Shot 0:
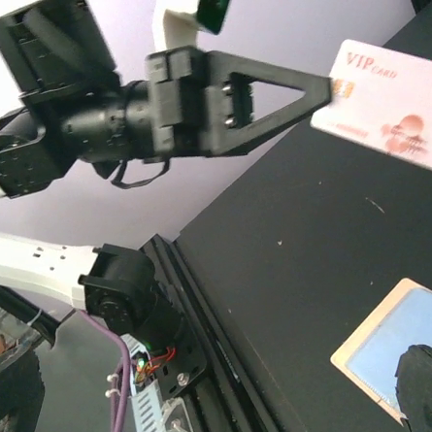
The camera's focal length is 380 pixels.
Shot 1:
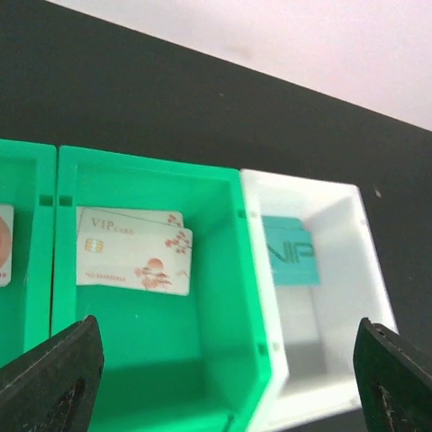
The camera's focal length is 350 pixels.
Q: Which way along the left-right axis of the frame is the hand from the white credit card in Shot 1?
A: right
